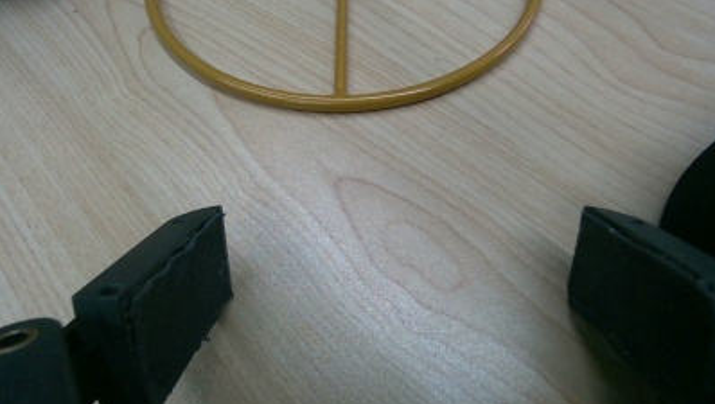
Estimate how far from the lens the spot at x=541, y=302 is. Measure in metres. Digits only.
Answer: 0.096
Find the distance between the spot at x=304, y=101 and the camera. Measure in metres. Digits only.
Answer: 0.123
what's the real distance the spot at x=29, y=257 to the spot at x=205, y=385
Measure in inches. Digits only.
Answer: 2.4
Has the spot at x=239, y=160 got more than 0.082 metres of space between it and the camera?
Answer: Yes
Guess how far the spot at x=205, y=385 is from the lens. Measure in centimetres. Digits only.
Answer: 8.9
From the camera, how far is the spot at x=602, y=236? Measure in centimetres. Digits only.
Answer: 7.4
